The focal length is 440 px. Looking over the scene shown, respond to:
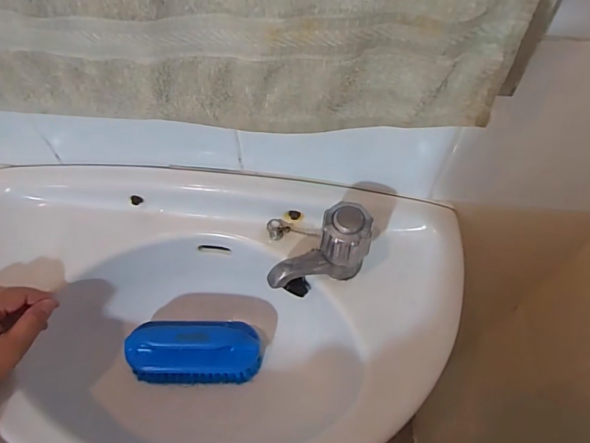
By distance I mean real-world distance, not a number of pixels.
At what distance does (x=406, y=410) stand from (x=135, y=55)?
0.352 m

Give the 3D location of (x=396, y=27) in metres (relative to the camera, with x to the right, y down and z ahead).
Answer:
(0.061, -0.116, 0.263)

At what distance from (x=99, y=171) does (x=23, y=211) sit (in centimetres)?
9.2

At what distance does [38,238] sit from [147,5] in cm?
31.1

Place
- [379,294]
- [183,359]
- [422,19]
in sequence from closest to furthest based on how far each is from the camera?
[422,19] < [379,294] < [183,359]

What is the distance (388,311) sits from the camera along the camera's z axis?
427 millimetres

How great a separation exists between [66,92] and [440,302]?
0.368 meters

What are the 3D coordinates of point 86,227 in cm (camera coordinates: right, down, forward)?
(-22.1, 0.6, 46.8)

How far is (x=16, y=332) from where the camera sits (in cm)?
39.7

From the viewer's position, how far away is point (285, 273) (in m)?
0.416

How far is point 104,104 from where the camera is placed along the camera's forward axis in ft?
1.092

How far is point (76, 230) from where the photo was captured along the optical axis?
1.533 feet

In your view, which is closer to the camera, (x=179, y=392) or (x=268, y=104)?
(x=268, y=104)

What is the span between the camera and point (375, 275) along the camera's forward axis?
0.449 m

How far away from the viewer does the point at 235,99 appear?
0.320 metres

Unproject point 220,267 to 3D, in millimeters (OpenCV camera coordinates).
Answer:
(-88, 55, 520)

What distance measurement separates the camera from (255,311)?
55.8 centimetres

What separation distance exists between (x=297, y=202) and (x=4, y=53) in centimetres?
28.2

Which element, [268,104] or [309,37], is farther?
[268,104]

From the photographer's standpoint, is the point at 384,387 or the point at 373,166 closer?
the point at 384,387

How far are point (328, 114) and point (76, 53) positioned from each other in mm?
177

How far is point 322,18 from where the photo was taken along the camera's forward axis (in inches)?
10.12

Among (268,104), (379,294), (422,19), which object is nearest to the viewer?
(422,19)
